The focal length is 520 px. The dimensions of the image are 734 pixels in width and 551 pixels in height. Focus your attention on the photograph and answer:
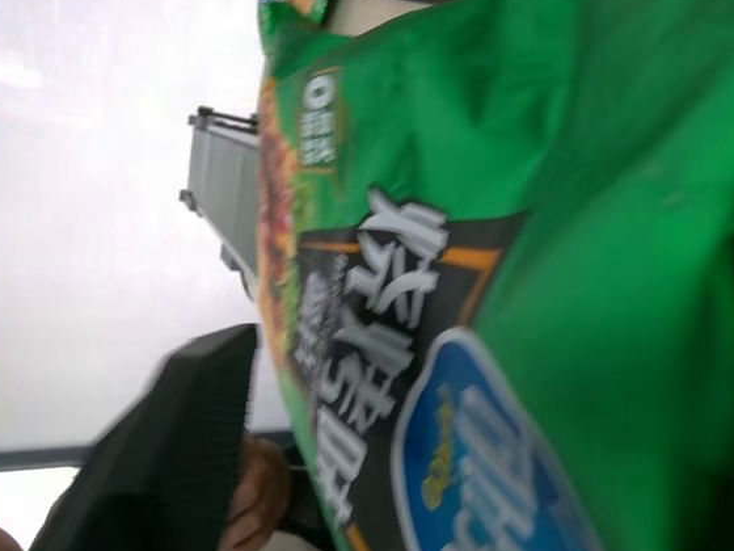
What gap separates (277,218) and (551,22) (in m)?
0.085

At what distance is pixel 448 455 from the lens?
7.8cm

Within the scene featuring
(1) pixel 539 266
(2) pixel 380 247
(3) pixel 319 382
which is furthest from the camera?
(3) pixel 319 382

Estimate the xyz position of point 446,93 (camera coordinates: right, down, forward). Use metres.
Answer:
(0.012, -0.028, 0.079)

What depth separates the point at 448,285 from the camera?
0.078 m

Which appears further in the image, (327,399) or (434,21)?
(327,399)

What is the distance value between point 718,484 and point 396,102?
0.072 metres

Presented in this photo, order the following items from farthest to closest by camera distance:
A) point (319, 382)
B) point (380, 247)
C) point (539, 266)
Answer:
point (319, 382) → point (380, 247) → point (539, 266)

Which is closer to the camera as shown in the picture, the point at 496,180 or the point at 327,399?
the point at 496,180

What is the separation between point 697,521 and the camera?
0.062m

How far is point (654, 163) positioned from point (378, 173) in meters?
0.045

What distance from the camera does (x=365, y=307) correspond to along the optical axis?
99 millimetres

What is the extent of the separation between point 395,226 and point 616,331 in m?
0.041

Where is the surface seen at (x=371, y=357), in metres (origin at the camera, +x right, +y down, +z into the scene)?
(0.001, 0.016, 0.097)

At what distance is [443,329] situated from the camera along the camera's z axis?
0.079 meters

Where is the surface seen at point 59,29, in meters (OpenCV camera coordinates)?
(-0.431, -0.346, 0.713)

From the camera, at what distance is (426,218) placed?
0.083 meters

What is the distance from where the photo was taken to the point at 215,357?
0.080 meters

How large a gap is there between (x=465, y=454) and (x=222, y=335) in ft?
0.149

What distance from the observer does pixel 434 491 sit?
8.1 centimetres

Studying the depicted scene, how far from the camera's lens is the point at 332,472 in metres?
0.112

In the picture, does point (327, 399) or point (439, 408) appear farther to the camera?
point (327, 399)
